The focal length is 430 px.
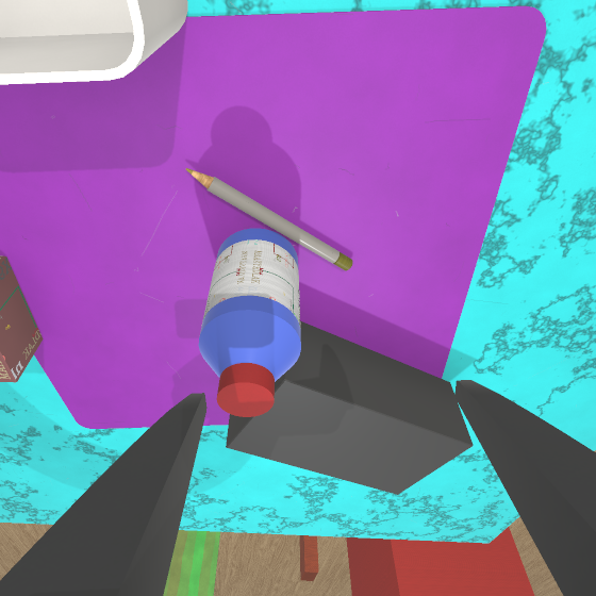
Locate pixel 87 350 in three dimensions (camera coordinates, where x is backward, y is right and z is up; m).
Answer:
(-0.375, -0.185, -0.046)

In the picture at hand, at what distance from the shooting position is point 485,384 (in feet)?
1.377

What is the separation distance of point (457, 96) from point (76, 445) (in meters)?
0.497

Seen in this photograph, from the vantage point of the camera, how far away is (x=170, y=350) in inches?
14.84

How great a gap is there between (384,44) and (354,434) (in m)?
0.273

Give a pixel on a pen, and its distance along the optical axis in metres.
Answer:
(272, 219), 0.283 metres

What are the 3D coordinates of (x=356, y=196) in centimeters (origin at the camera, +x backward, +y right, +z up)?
(-28.4, 3.9, 6.8)

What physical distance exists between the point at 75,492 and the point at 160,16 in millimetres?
573

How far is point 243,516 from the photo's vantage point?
0.604 m

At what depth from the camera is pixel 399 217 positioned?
0.967ft

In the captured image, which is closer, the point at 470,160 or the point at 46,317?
the point at 470,160

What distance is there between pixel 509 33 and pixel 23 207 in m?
0.310

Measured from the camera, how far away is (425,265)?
12.67 inches

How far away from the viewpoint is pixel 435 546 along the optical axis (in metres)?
1.873

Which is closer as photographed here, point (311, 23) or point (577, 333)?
point (311, 23)

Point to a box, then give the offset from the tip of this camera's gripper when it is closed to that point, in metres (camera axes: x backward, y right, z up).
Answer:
[356,417], offset (-0.200, 0.035, -0.063)

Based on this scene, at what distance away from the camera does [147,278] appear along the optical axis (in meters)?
0.324

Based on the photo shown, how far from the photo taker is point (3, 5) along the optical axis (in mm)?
210

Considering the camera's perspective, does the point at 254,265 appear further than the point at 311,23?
Yes

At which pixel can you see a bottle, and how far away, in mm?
[251,319], 231 mm
